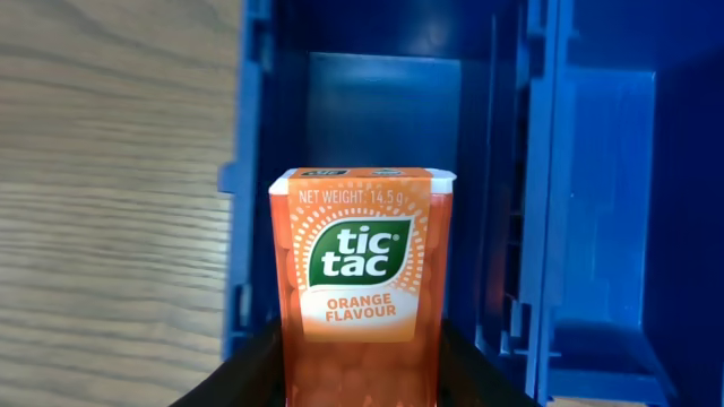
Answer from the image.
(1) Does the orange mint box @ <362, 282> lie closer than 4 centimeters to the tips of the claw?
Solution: Yes
